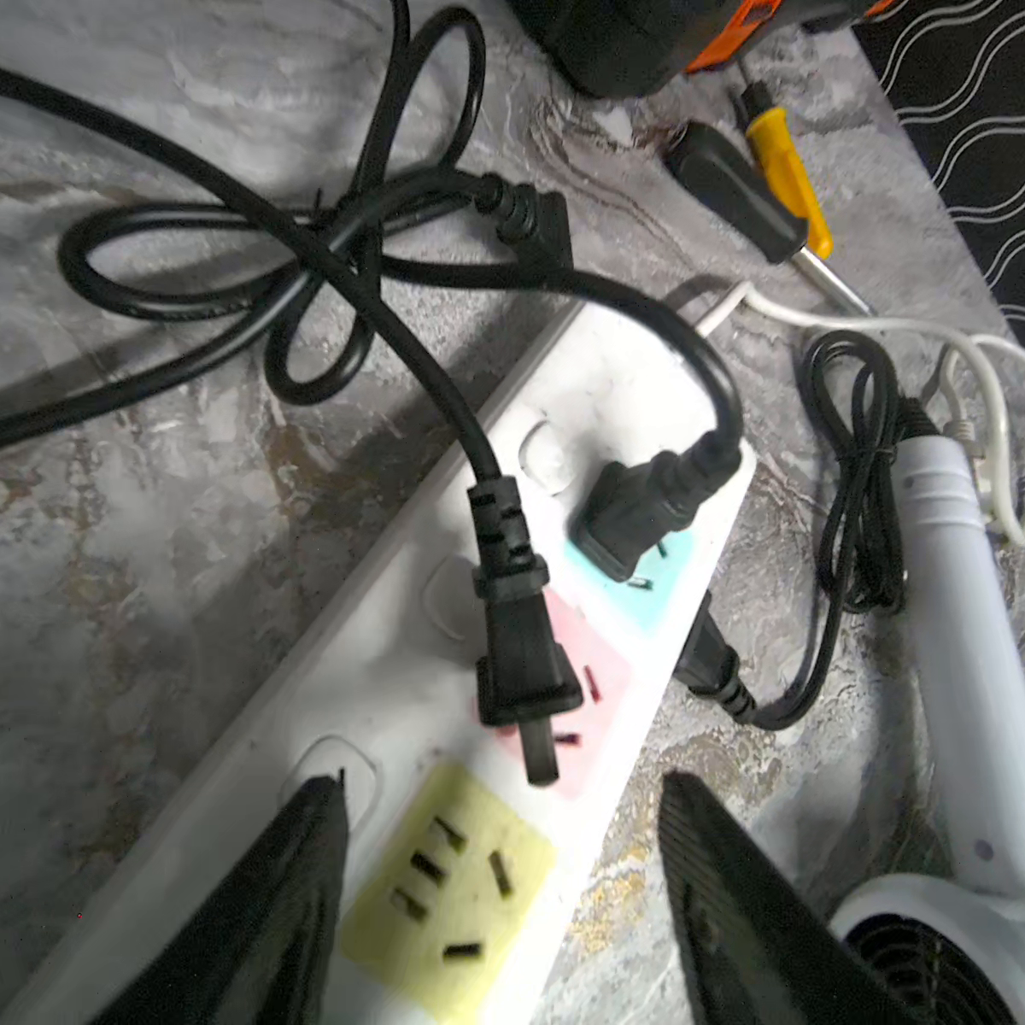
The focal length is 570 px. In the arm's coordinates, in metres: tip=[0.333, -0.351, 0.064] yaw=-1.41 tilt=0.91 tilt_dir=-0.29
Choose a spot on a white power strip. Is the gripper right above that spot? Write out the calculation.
White power strip: at (471, 848)
Where the gripper would land: (453, 790)
Gap right in the image ≈ 0.004 m
Gap up in the image ≈ -0.010 m
Image right, in the arm's axes = (cos(yaw), sin(yaw)) = (cos(-1.41), sin(-1.41)) = (0.160, -0.987)
Image up, in the arm's axes = (-sin(yaw), cos(yaw)) = (0.987, 0.160)
Move = gap right × image right + gap up × image up = 0.004 × (0.160, -0.987) + (-0.010) × (0.987, 0.160) = (-0.009, -0.006) m
Target = tip + move = (0.333, -0.351) + (-0.009, -0.006) = (0.324, -0.357) m
Distance to move = √((-0.009)² + (-0.006)²) = 0.011 m
Lined up (within 0.02 m)? 0.011 < 0.02, so yes
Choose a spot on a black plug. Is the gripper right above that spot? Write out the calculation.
Black plug: at (528, 677)
Where the gripper would land: (453, 790)
Gap right in the image ≈ 0.005 m
Gap up in the image ≈ 0.019 m
Image right, in the arm's axes = (cos(yaw), sin(yaw)) = (cos(-1.41), sin(-1.41)) = (0.160, -0.987)
Image up, in the arm's axes = (-sin(yaw), cos(yaw)) = (0.987, 0.160)
Move = gap right × image right + gap up × image up = 0.005 × (0.160, -0.987) + 0.019 × (0.987, 0.160) = (0.020, -0.002) m
Target = tip + move = (0.333, -0.351) + (0.020, -0.002) = (0.353, -0.353) m
Distance to move = √(0.020² + (-0.002)²) = 0.02010 m
Lined up (within 0.02 m)? 0.02010 ≥ 0.02, so no
